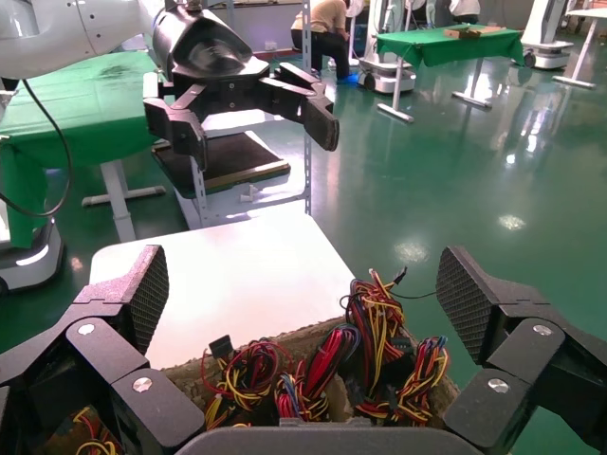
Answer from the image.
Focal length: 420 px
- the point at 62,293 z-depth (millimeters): 1922
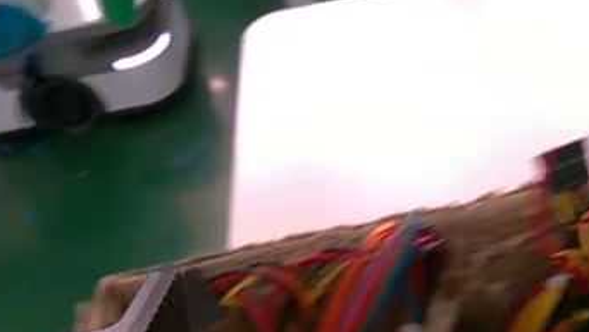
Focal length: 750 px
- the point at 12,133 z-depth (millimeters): 2192
